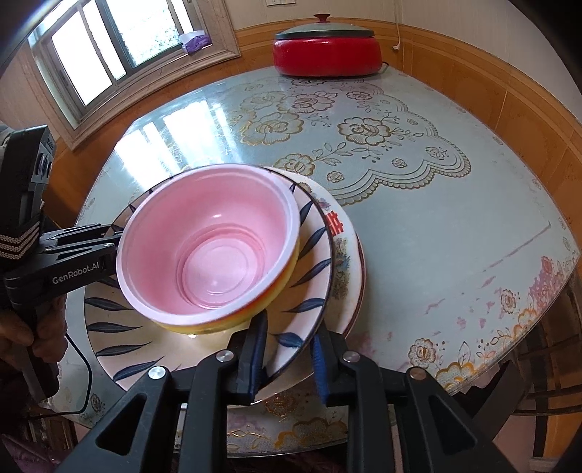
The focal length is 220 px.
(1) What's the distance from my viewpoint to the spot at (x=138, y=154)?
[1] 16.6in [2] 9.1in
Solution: 1
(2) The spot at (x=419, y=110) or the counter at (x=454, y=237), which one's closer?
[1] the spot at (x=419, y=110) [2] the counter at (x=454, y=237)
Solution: 2
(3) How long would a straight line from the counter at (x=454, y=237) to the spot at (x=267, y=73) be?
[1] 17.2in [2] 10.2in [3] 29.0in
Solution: 3
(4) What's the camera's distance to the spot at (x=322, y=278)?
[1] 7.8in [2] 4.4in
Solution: 2
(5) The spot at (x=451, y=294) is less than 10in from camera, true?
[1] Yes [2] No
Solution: 1
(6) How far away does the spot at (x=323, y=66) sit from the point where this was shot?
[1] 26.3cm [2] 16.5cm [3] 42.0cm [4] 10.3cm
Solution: 3
